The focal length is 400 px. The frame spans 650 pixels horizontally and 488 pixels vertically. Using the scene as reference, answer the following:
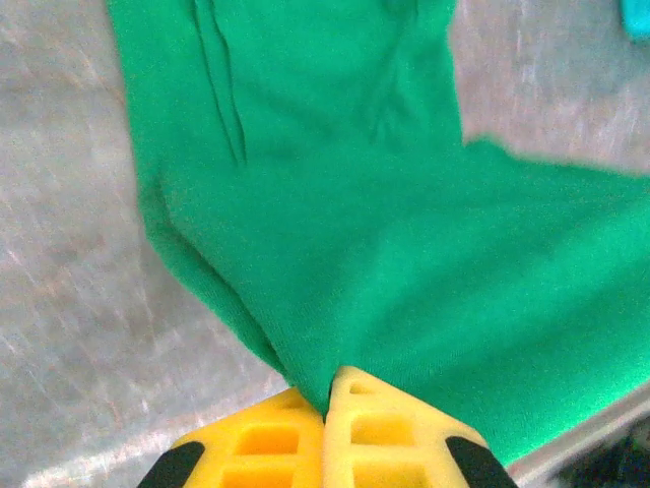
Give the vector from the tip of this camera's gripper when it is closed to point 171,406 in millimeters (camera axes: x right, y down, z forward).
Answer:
(-80, 51, 117)

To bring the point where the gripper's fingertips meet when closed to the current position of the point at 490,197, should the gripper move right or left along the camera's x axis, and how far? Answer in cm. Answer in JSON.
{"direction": "right", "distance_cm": 10.8}

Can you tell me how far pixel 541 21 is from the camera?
1.212 ft

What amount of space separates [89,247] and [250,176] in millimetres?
86

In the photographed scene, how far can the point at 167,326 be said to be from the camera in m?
0.210

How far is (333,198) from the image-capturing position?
0.220m

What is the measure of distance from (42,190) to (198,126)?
81mm

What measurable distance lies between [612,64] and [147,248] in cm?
50.3

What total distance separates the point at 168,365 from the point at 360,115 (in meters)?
0.190

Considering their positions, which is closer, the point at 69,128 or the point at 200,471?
the point at 200,471

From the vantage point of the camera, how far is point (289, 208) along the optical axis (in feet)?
0.681

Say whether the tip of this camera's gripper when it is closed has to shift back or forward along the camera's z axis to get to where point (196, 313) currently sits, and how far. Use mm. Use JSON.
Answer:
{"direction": "forward", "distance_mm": 124}

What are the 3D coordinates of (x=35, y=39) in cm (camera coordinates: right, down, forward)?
(-13.3, -9.6, 18.4)

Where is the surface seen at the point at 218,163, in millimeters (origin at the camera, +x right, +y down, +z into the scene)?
(-55, -44, 216)

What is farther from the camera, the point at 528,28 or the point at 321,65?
the point at 528,28

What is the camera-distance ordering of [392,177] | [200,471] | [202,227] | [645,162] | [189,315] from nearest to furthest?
[200,471], [202,227], [189,315], [392,177], [645,162]

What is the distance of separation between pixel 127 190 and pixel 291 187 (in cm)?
8.4

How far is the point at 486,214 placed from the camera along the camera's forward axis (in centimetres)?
24.4

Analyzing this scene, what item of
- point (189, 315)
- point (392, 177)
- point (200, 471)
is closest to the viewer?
point (200, 471)

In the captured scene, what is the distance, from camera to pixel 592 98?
0.409 meters

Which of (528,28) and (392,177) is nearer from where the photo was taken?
(392,177)

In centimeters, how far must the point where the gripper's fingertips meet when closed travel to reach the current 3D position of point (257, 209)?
12.4

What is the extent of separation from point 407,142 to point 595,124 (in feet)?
0.882

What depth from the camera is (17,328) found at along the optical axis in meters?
0.180

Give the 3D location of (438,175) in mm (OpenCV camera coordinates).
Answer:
(77, -46, 261)

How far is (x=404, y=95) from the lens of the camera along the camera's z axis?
0.278 metres

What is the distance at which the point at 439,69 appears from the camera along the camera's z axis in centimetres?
29.2
